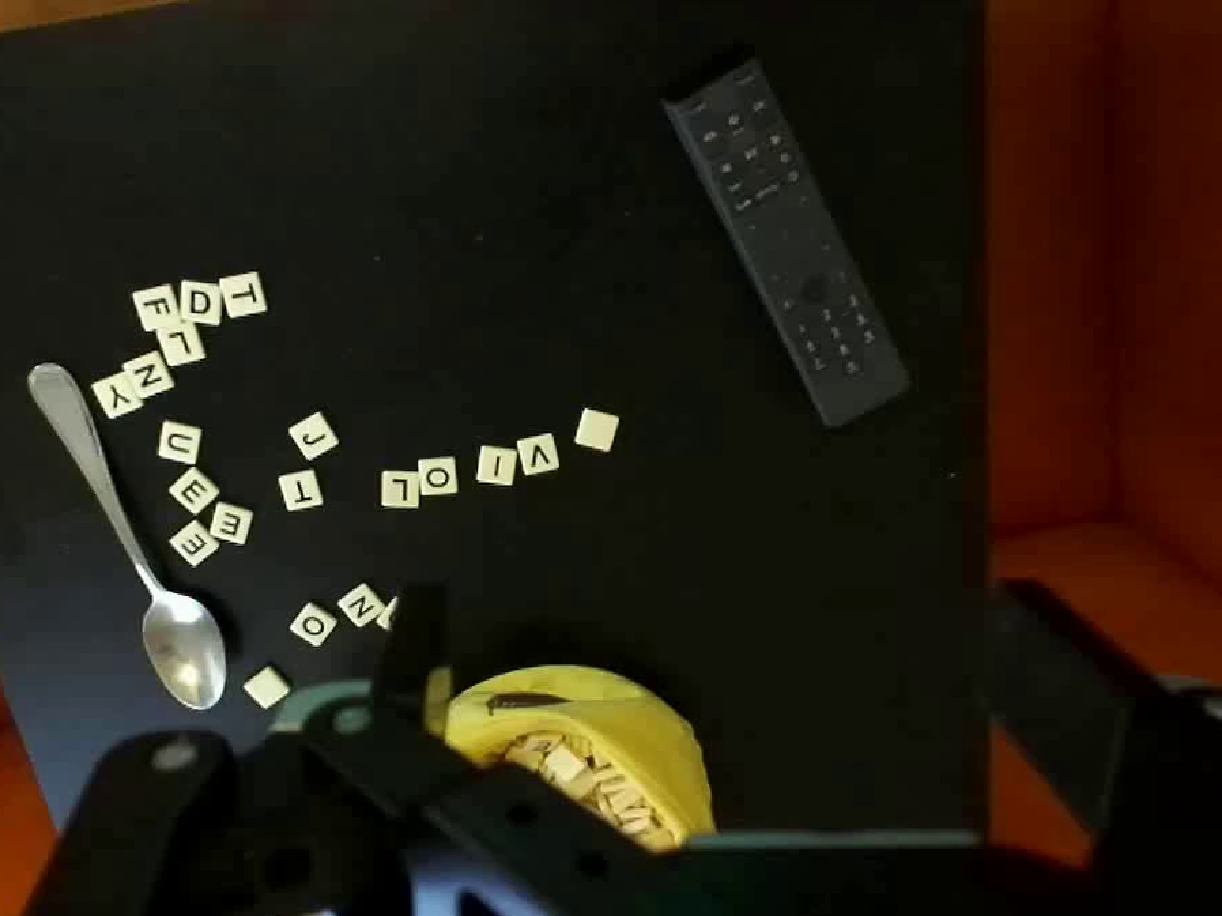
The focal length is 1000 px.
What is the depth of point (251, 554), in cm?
52.5
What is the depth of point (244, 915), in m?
0.112
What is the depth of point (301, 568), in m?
0.529
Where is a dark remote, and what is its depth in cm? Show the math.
Pixel: (792, 244)
Edges: (709, 80), (873, 409)
Apparent size = √((873 - 709)² + (409 - 80)²) = 368 px
Physical size ≈ 17.3 cm
Depth = focal length × physical size / apparent size = 1000 × 17.3 / 368 = 47.0 cm
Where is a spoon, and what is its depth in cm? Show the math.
Pixel: (184, 645)
Edges: (60, 366), (212, 706)
Apparent size = √((212 - 60)² + (706 - 366)²) = 372 px
Physical size ≈ 19.2 cm
Depth = focal length × physical size / apparent size = 1000 × 19.2 / 372 = 51.6 cm
